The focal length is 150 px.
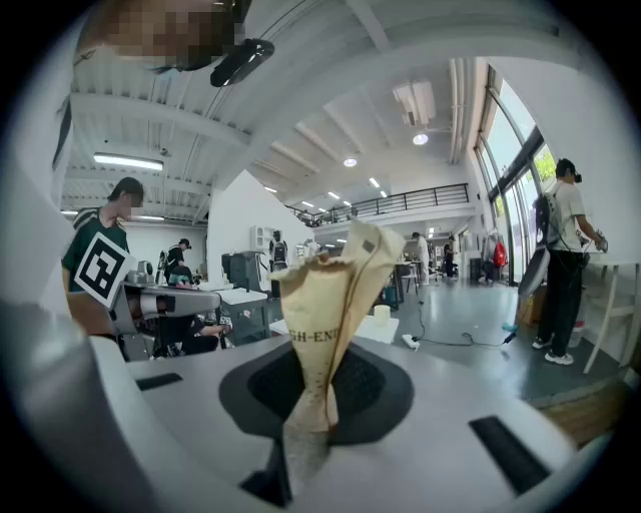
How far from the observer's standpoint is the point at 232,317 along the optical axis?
3.956 feet

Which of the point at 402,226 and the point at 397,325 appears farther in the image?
the point at 402,226

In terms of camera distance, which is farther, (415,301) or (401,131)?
(401,131)

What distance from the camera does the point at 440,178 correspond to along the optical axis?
4.807 meters

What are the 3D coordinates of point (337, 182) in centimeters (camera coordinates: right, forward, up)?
(69.7, 736.6, 378.3)

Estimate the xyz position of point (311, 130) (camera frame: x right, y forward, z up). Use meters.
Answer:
(-0.464, 5.117, 5.076)

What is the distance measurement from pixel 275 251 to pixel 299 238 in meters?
1.944

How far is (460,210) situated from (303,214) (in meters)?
7.105

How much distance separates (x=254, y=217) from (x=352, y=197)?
20.989 ft

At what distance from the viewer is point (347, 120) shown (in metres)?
4.544

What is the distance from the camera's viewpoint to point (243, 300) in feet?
4.500

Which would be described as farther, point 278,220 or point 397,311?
point 278,220

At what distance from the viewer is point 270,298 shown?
120.47 inches

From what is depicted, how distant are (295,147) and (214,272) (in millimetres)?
6315

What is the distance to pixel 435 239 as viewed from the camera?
6.699 m

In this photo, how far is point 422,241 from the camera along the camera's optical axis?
379.7 centimetres

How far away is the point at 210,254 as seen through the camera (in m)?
2.503

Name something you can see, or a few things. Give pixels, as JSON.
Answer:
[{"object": "crumpled tan paper bag", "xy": [330, 300]}]
